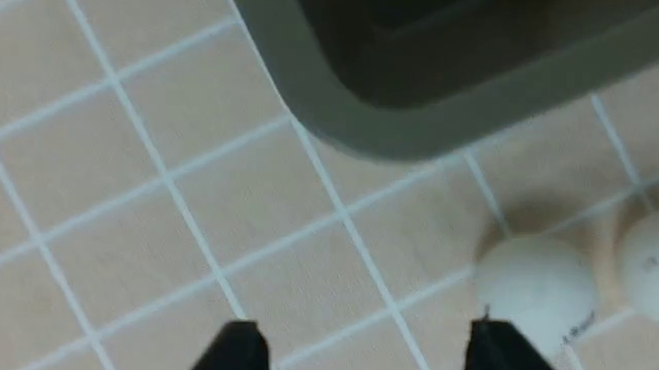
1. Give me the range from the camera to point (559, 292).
Maybe 0.281 m.
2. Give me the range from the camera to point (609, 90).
Maybe 0.314 m.
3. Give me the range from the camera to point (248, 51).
Maybe 0.312 m.
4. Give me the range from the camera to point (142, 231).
Maybe 0.316 m.
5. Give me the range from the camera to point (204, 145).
Maybe 0.314 m.
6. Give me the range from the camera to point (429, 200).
Maybe 0.316 m.
